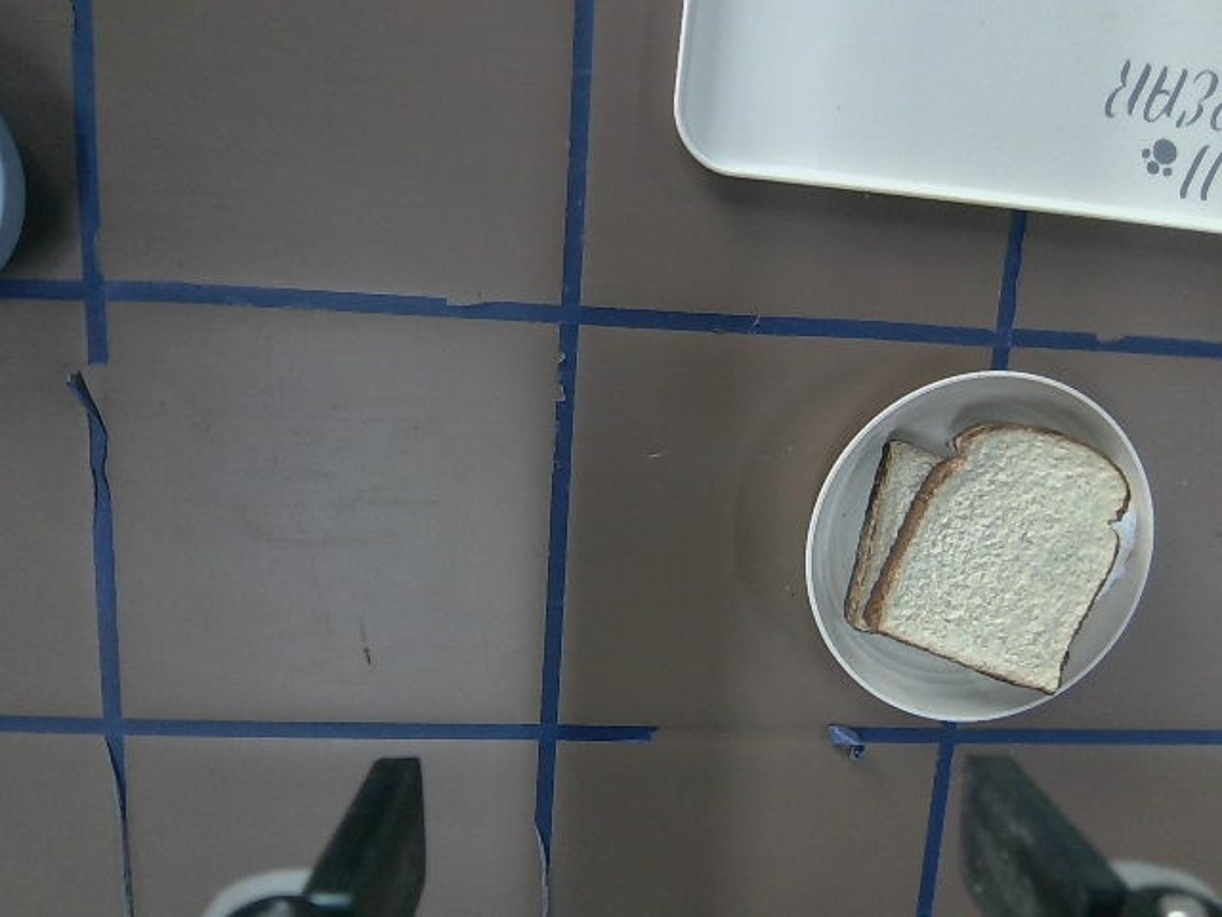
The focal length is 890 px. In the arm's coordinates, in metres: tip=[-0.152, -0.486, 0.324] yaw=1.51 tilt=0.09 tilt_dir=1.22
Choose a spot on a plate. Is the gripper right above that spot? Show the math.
Plate: pixel (919, 682)
Where the gripper would land: (588, 483)
Offset right in the image ≈ 0.188 m
Offset up in the image ≈ -0.123 m
Image right, in the arm's axes = (cos(yaw), sin(yaw)) = (cos(1.51), sin(1.51)) = (0.061, 0.998)
Image up, in the arm's axes = (-sin(yaw), cos(yaw)) = (-0.998, 0.061)
Move = offset right × image right + offset up × image up = 0.188 × (0.061, 0.998) + (-0.123) × (-0.998, 0.061) = (0.134, 0.180) m
Target = tip + move = (-0.152, -0.486) + (0.134, 0.180) = (-0.018, -0.306) m
Distance to move = √(0.134² + 0.180²) = 0.224 m
Lined up (within 0.02 m)? 0.224 ≥ 0.02, so no
